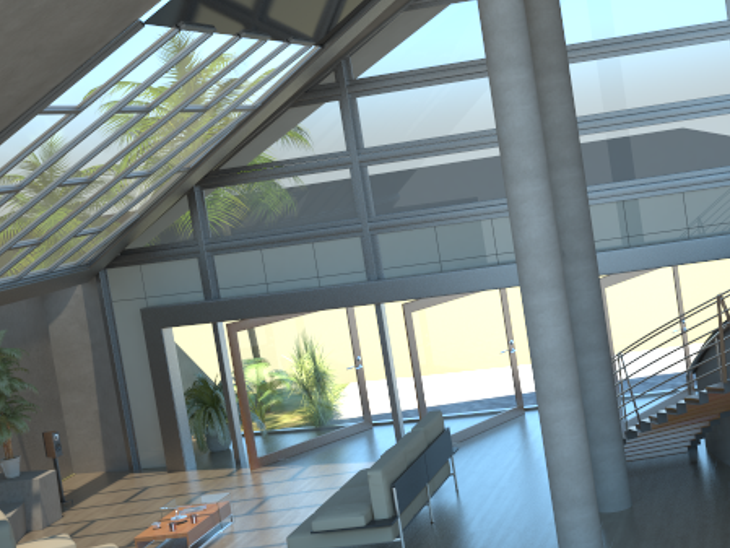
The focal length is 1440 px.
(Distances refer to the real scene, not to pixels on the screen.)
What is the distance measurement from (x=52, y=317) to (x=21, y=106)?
29.2 feet

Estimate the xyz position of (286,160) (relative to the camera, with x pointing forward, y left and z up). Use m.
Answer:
(19.15, 1.00, 1.49)

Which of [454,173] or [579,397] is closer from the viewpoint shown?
[579,397]

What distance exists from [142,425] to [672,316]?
7548 millimetres

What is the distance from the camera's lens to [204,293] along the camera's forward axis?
1994 centimetres

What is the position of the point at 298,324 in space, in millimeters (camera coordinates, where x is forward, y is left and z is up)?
(20124, 899, -692)

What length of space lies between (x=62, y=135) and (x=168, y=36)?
1555 millimetres

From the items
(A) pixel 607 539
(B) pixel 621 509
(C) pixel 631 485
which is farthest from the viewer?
(C) pixel 631 485

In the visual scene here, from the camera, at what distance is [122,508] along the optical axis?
18476 millimetres

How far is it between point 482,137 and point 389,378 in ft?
11.1

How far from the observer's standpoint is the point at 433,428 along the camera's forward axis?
51.6 feet

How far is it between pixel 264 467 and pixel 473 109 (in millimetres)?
5516

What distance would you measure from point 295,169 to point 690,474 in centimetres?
683

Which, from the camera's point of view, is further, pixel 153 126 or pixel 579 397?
pixel 153 126

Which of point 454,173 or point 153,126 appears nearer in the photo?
point 153,126

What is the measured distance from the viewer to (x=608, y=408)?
14.1 meters

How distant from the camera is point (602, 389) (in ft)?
46.3

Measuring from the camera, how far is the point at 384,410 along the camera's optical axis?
22.0 metres

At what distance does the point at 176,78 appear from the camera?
14602mm

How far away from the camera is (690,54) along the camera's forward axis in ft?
57.2

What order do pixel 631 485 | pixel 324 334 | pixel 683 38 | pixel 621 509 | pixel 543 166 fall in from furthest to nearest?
pixel 324 334, pixel 683 38, pixel 631 485, pixel 621 509, pixel 543 166

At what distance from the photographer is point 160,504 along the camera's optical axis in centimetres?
1827

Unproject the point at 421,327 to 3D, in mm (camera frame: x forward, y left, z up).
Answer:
(18489, -731, -686)
